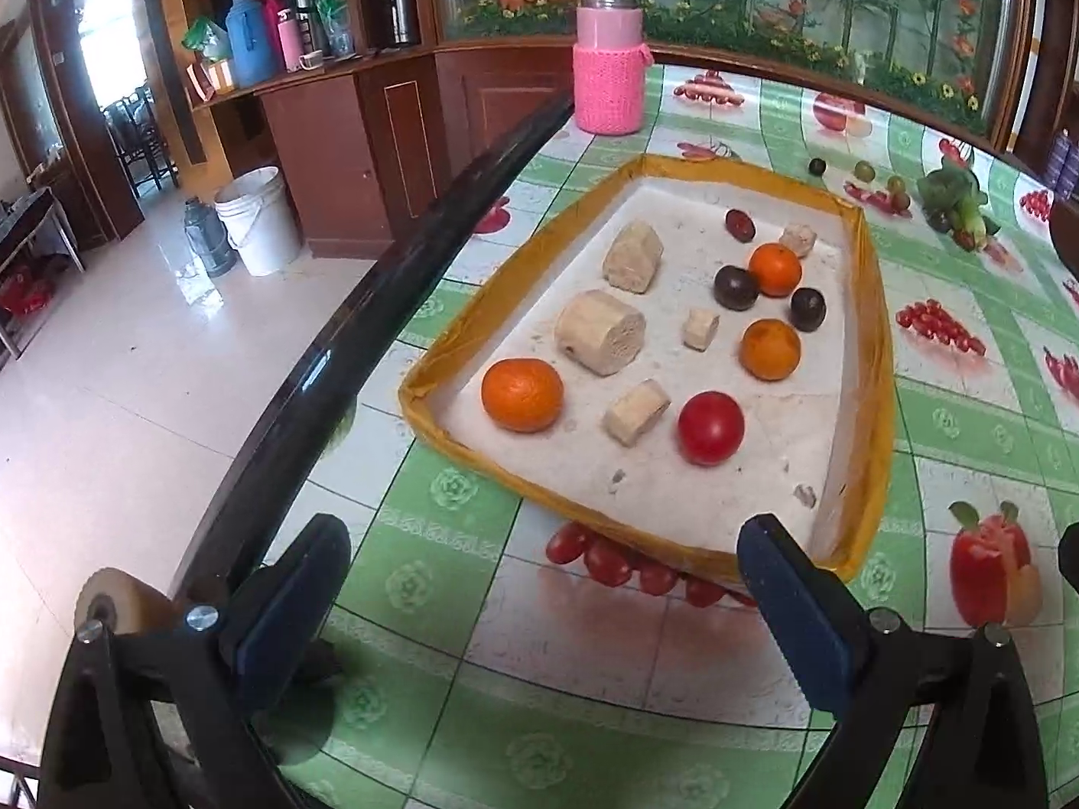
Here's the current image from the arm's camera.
Does the orange at pixel (521, 391) have a width larger than 2 centimeters?
[A] No
[B] Yes

[B]

Tell me the distance from the camera to the orange at pixel (521, 391).
[A] 19.1 centimeters
[B] 34.8 centimeters

[A]

